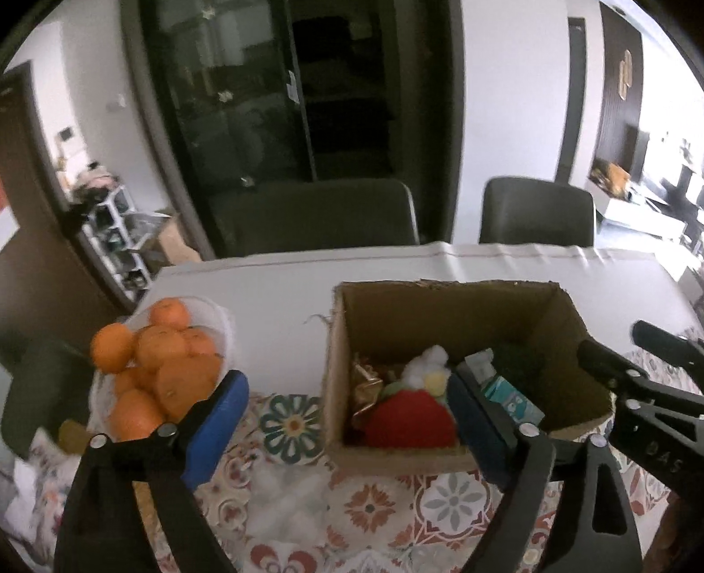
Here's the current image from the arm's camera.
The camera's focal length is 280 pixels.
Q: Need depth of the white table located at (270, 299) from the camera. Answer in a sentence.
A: The estimated depth of the white table located at (270, 299) from the camera is 18.0 in.
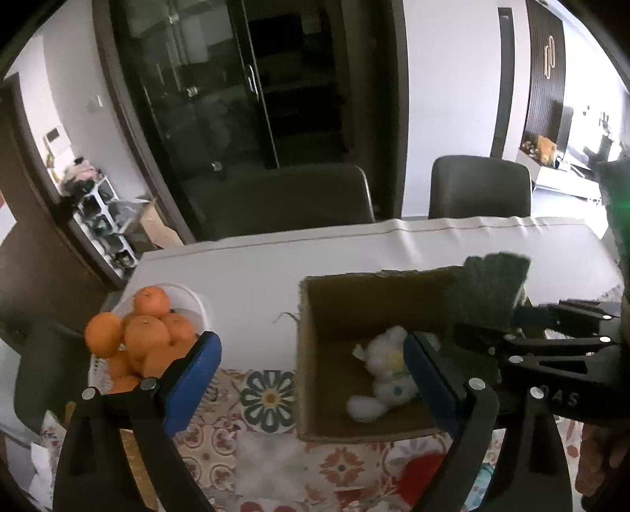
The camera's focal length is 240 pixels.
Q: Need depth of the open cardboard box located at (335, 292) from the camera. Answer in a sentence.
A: The estimated depth of the open cardboard box located at (335, 292) from the camera is 9.5 in.
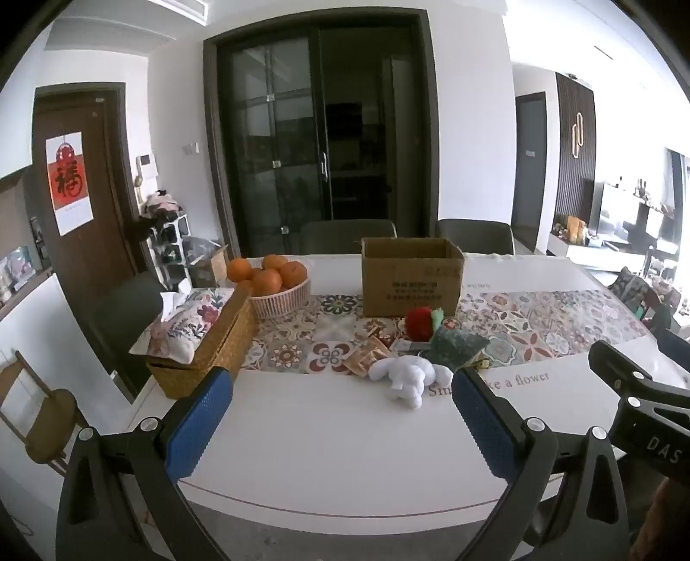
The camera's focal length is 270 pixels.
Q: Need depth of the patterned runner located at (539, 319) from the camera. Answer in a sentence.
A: The estimated depth of the patterned runner located at (539, 319) from the camera is 22.2 in.
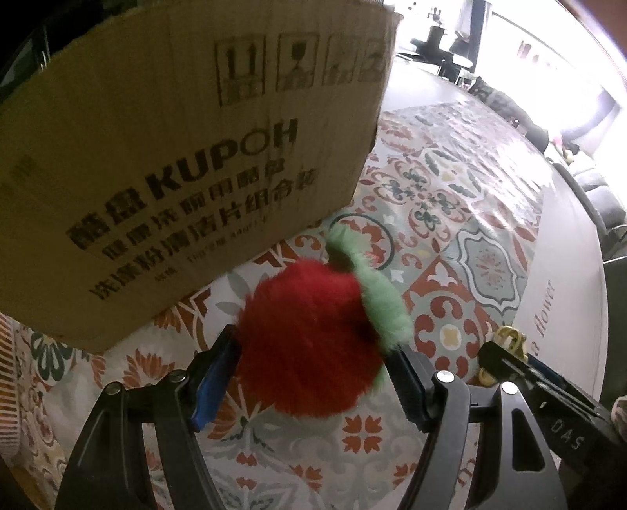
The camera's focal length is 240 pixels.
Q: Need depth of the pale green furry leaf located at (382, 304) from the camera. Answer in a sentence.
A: The estimated depth of the pale green furry leaf located at (382, 304) from the camera is 3.3 in.
